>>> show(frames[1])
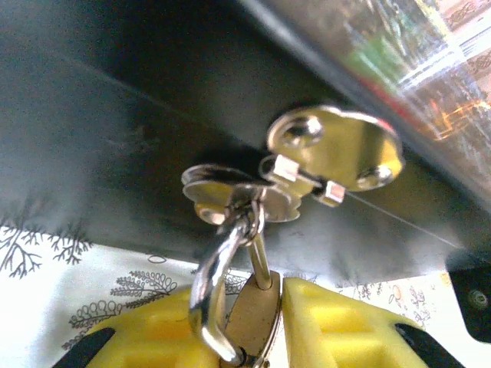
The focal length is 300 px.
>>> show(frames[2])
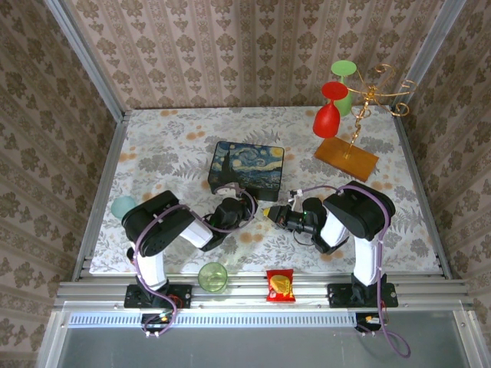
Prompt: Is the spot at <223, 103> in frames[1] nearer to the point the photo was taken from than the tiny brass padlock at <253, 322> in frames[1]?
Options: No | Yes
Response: Yes

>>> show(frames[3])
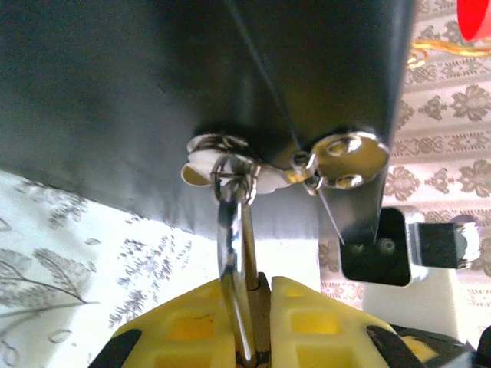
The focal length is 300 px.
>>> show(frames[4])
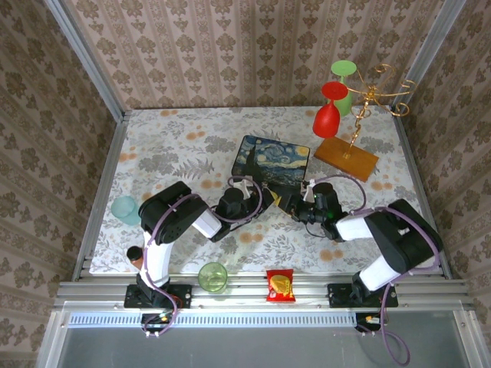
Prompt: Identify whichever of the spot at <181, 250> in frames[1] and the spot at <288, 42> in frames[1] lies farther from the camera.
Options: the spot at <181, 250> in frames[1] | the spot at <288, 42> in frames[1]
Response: the spot at <181, 250> in frames[1]

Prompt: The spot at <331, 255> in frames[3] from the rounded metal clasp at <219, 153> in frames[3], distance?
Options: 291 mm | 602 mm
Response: 602 mm

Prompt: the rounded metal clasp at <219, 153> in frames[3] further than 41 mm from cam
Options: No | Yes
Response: Yes

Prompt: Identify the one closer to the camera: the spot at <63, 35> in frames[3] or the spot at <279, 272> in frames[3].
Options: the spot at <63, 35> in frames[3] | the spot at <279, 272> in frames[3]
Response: the spot at <63, 35> in frames[3]

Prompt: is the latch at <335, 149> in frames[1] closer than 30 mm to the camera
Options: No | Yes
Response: No

